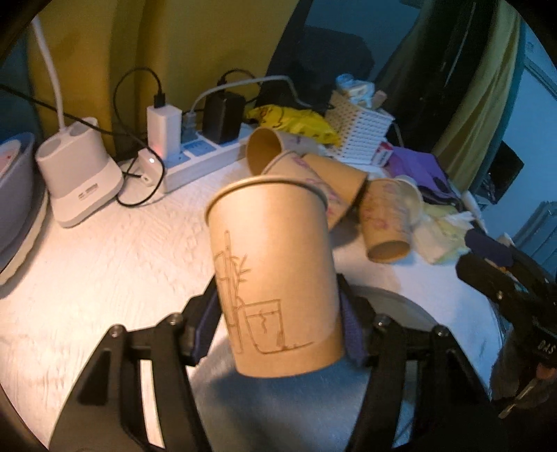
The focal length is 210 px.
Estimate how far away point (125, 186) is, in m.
0.207
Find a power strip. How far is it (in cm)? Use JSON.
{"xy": [200, 157], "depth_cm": 23.8}
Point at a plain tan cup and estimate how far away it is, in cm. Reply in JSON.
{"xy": [275, 275], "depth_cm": 8.1}
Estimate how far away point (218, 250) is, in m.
0.094
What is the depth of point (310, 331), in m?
0.076
